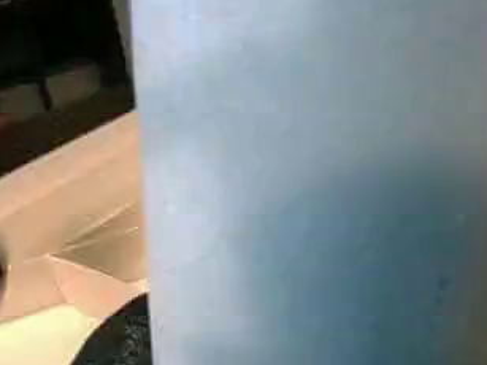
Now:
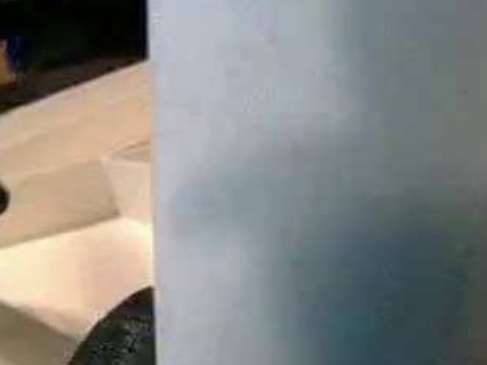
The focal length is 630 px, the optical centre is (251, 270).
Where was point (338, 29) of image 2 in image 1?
out of view
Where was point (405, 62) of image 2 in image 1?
out of view
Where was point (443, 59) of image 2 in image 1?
out of view
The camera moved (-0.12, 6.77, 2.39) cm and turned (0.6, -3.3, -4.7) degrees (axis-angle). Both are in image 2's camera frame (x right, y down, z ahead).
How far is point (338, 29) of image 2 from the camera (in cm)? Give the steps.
Same point in image 1: out of view, so can't triangulate
Depth by eye: about 4.3 cm
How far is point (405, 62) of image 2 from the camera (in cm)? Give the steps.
Same point in image 1: out of view, so can't triangulate
Depth by eye: about 4.3 cm
